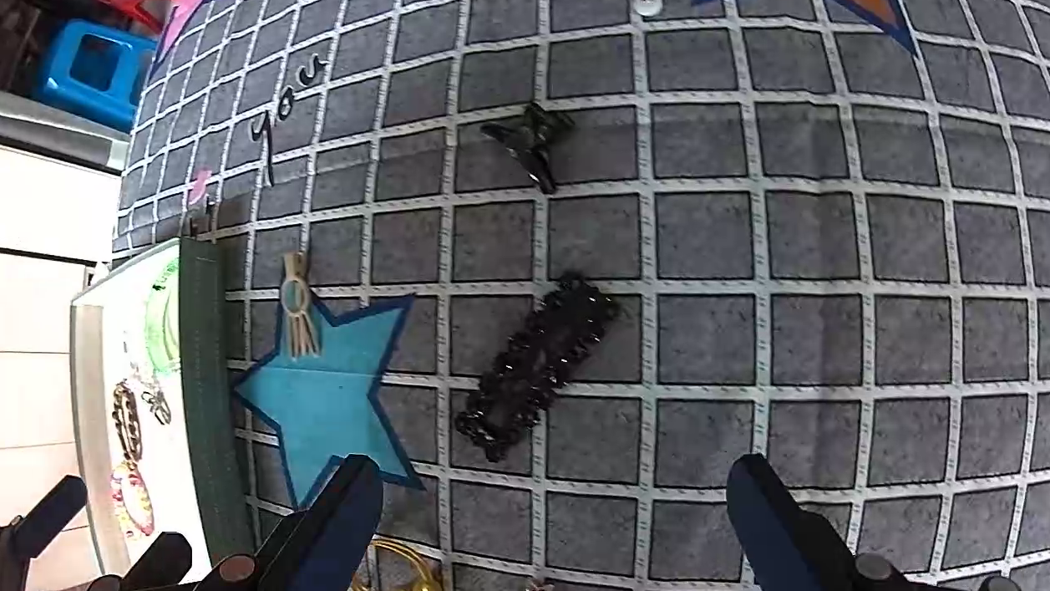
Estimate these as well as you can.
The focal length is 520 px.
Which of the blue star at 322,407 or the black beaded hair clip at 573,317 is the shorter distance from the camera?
The black beaded hair clip
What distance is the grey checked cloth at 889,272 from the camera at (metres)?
0.164 m
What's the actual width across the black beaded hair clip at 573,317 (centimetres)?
2.6 cm
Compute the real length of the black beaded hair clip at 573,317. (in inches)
3.1 in
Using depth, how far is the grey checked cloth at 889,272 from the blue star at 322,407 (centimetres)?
25.6 cm
